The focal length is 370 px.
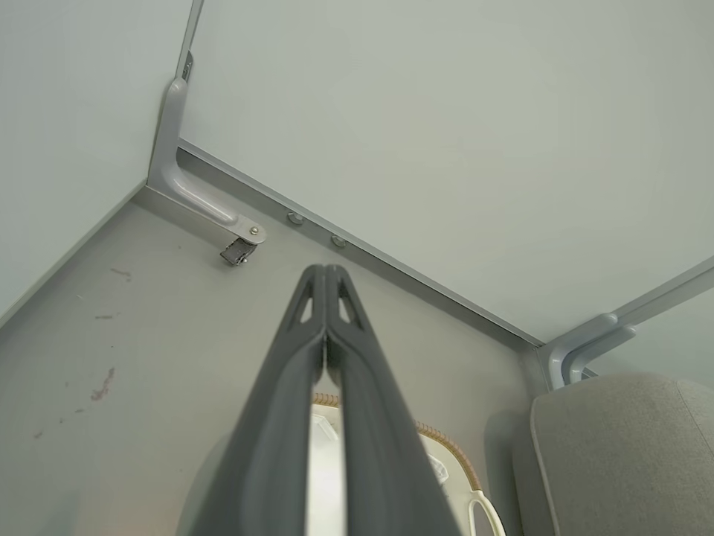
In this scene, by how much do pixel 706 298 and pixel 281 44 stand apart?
92.0cm

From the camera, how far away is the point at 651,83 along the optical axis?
0.506 m

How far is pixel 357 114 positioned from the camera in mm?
569

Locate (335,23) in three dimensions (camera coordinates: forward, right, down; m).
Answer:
(0.483, -0.028, -0.336)

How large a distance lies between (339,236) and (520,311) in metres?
0.436

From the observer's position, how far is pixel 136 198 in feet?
1.950

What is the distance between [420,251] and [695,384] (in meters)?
0.456

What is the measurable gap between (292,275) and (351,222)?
0.156 m

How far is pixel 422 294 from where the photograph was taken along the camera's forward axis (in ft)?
2.922

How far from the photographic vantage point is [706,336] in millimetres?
837

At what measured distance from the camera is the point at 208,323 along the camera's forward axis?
1.784 feet

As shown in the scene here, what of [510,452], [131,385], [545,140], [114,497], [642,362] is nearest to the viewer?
[114,497]

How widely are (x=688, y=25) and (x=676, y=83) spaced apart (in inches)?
2.89

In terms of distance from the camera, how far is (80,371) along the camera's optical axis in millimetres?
412

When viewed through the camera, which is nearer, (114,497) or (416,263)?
(114,497)

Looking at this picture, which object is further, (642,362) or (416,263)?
(642,362)

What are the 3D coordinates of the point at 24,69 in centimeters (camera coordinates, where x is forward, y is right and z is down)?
(20.4, -21.8, -13.1)

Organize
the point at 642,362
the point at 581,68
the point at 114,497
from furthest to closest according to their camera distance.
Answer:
the point at 642,362
the point at 581,68
the point at 114,497

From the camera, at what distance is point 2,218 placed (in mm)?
257

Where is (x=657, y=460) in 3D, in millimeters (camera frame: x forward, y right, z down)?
(487, 377, 242)

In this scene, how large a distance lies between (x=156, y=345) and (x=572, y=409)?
0.640 m

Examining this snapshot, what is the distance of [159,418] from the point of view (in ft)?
1.432

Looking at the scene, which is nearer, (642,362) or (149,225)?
(149,225)
